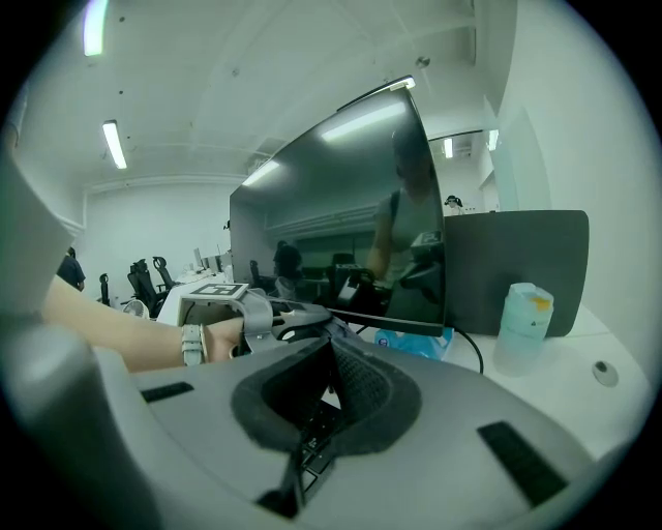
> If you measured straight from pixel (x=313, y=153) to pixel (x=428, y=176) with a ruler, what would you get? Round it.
20 cm.
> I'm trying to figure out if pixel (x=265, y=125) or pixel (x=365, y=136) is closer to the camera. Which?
Pixel (x=365, y=136).
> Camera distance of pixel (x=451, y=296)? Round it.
25 cm.
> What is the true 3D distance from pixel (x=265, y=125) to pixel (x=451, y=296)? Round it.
387 cm.
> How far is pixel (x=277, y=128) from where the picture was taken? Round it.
262 cm.
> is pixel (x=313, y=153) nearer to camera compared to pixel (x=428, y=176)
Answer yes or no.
No.
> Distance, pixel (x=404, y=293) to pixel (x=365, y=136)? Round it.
23 cm.
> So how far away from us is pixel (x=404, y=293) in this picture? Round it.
19 cm.
